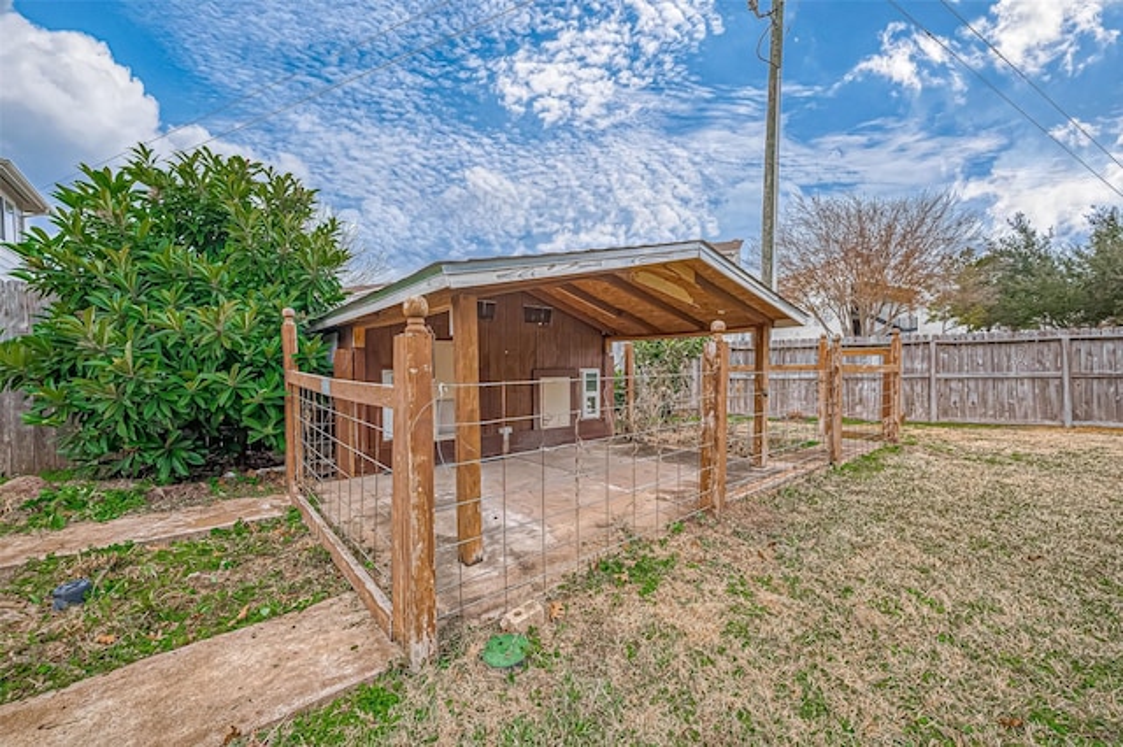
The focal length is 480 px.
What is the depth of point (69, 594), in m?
2.446
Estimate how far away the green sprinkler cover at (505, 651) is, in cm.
202.5
